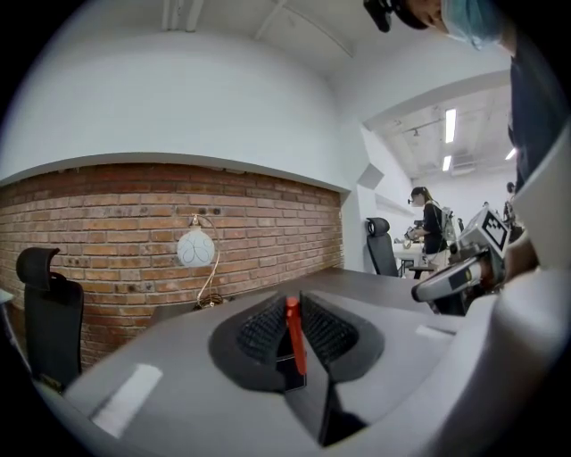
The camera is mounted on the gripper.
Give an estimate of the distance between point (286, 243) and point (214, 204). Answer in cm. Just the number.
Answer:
48.6
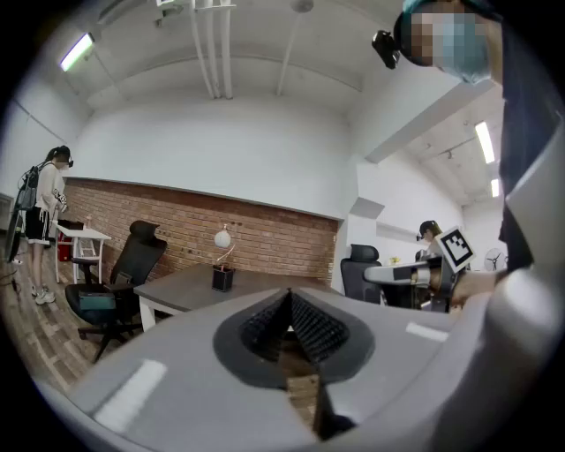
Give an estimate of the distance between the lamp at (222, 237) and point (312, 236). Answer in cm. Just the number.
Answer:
88.6
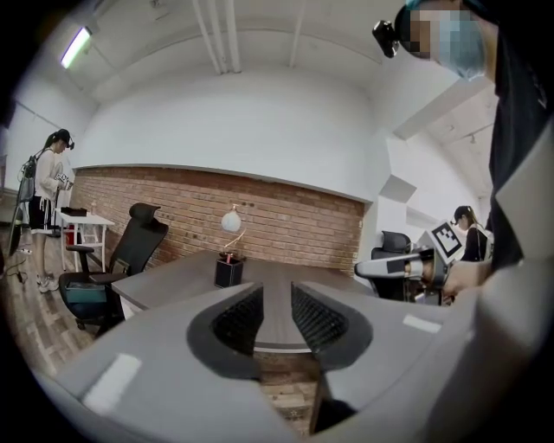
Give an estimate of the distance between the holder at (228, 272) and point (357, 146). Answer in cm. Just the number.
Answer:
147.0
